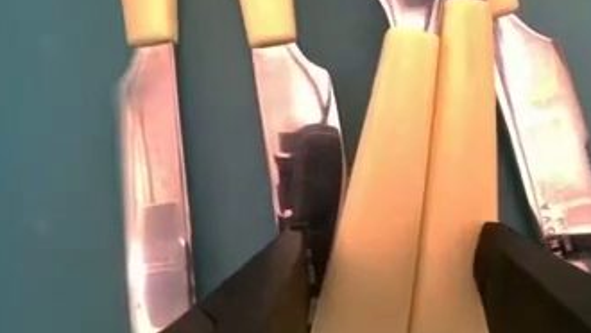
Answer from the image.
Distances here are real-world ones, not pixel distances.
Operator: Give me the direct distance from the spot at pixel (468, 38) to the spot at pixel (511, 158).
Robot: approximately 0.026m
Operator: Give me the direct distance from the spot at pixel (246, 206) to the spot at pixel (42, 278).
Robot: approximately 0.045m
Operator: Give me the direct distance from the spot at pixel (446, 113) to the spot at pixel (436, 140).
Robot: approximately 0.006m
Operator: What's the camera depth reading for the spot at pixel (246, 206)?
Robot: approximately 0.121m
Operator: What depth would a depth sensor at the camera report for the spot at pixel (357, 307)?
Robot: approximately 0.107m
